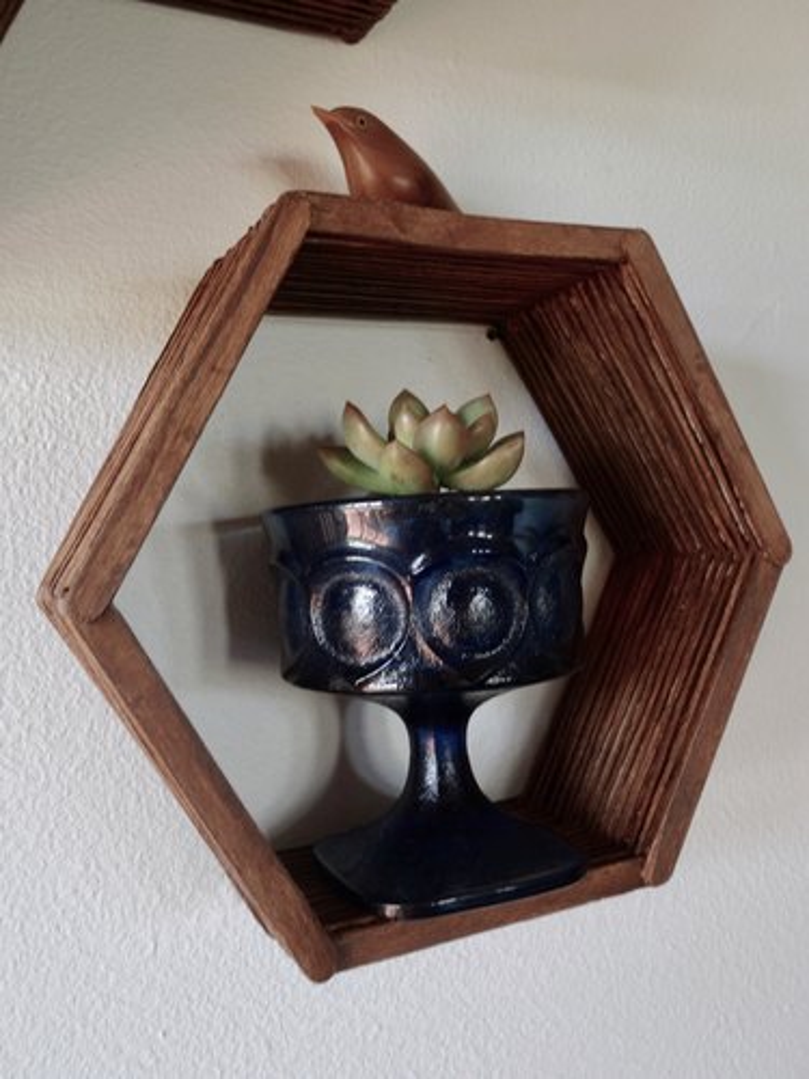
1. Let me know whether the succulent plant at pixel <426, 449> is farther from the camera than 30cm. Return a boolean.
True
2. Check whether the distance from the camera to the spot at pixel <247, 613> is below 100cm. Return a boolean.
True
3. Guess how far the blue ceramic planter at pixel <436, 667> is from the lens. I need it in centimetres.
45.1
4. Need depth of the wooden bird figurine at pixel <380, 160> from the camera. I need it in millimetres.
462
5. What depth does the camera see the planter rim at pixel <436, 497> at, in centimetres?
44.6
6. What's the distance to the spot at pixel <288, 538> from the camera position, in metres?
0.461
